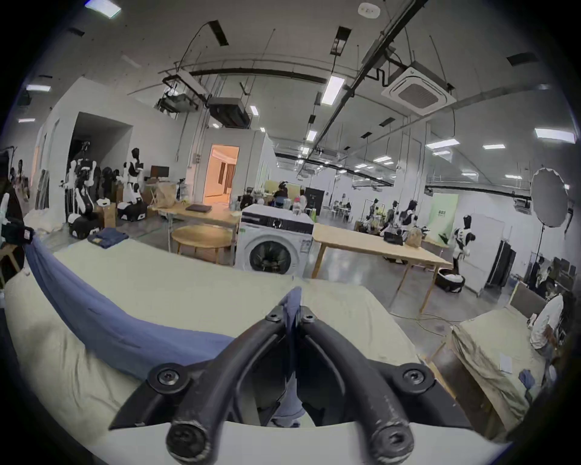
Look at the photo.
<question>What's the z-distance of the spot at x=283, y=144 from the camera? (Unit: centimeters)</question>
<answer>I'd estimate 805.0 centimeters.</answer>
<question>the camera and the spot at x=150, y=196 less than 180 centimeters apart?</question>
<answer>no</answer>
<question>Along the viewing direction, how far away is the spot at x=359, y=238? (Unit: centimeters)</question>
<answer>Roughly 171.9 centimeters from the viewpoint.</answer>
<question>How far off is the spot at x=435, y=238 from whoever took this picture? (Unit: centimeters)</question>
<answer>Roughly 337.6 centimeters.</answer>
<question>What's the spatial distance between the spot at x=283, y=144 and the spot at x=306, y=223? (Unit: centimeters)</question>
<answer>Around 805.4 centimeters, point to point.</answer>
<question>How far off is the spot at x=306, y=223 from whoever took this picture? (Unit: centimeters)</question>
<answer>It's 134.0 centimeters away.</answer>
